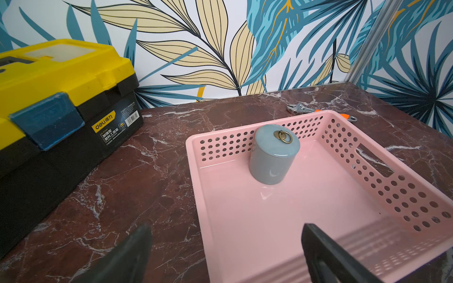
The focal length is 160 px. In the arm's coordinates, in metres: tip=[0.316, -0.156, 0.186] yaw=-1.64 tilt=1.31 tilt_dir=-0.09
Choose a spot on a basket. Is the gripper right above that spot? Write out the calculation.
Basket: at (382, 185)
Where the gripper would land: (219, 270)
Offset right in the image ≈ 0.294 m
Offset up in the image ≈ 0.126 m
Image right, in the arm's axes = (cos(yaw), sin(yaw)) = (cos(-1.64), sin(-1.64)) = (-0.069, -0.998)
Image up, in the arm's axes = (-sin(yaw), cos(yaw)) = (0.998, -0.069)
Move = offset right × image right + offset up × image up = 0.294 × (-0.069, -0.998) + 0.126 × (0.998, -0.069) = (0.105, -0.302) m
New position = tip + move = (0.316, -0.156) + (0.105, -0.302) = (0.421, -0.458) m
Distance to move = √(0.105² + (-0.302)²) = 0.320 m
Lined up (within 0.02 m)? 0.320 ≥ 0.02, so no
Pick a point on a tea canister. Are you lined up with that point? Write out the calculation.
Tea canister: at (271, 159)
Where the gripper would land: (219, 270)
Offset right in the image ≈ 0.084 m
Offset up in the image ≈ 0.142 m
Image right, in the arm's axes = (cos(yaw), sin(yaw)) = (cos(-1.64), sin(-1.64)) = (-0.069, -0.998)
Image up, in the arm's axes = (-sin(yaw), cos(yaw)) = (0.998, -0.069)
Move = offset right × image right + offset up × image up = 0.084 × (-0.069, -0.998) + 0.142 × (0.998, -0.069) = (0.136, -0.094) m
New position = tip + move = (0.316, -0.156) + (0.136, -0.094) = (0.452, -0.250) m
Distance to move = √(0.136² + (-0.094)²) = 0.165 m
Lined up (within 0.02 m)? 0.165 ≥ 0.02, so no
